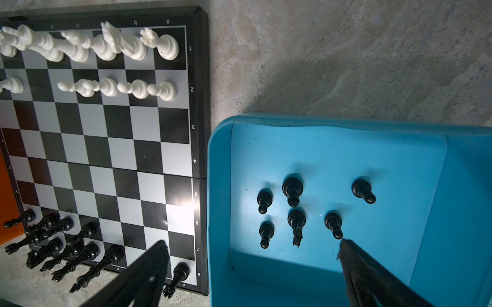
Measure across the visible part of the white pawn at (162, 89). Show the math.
Real size ≈ 2.2 cm
Endpoints: (150, 84), (175, 95)
Size in pixels = √((175 - 150)² + (95 - 84)²) = 27 px
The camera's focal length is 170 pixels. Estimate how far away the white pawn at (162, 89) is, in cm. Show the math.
Depth = focal length · real size / size in pixels = 170 · 2.2 / 27 = 13.9 cm
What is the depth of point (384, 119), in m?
0.15
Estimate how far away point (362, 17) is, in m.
0.14
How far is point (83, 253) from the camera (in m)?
0.21
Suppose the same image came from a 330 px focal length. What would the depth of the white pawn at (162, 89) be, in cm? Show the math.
Depth = focal length · real size / size in pixels = 330 · 2.2 / 27 = 26.9 cm
